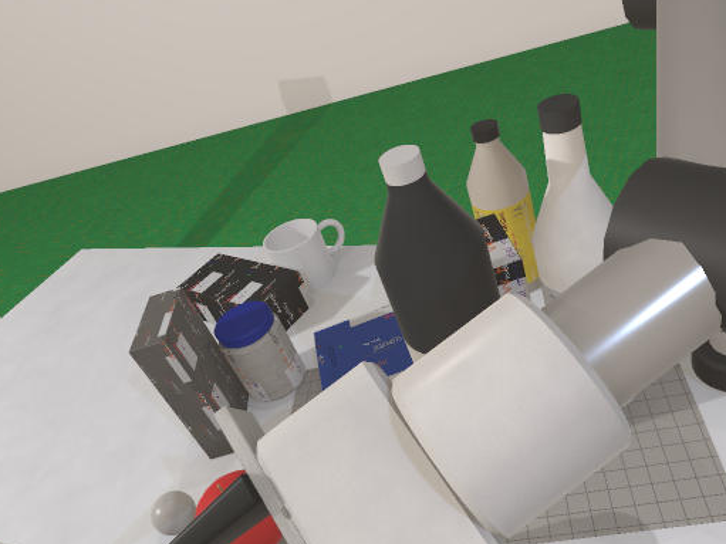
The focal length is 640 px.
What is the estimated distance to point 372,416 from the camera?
0.223 m

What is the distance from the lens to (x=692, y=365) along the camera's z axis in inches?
23.20

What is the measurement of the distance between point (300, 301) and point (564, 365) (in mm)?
700

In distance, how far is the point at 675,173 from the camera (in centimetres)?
22.1

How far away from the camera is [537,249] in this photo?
20.36 inches

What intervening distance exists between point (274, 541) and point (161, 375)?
199 millimetres

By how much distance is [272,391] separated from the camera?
29.35 inches

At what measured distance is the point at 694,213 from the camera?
0.207 metres

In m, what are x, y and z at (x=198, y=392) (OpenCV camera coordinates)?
(-0.168, 0.124, 0.662)

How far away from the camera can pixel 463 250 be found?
0.458 meters

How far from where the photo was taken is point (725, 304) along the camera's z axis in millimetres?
201

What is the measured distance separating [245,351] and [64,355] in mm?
440

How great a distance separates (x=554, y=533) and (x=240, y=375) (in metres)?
0.388

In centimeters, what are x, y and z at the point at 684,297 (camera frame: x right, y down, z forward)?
(10.6, 0.9, 20.3)

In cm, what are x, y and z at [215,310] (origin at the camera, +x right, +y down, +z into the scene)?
(-20.4, 5.4, 90.1)

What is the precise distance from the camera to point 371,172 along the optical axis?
296.0 centimetres
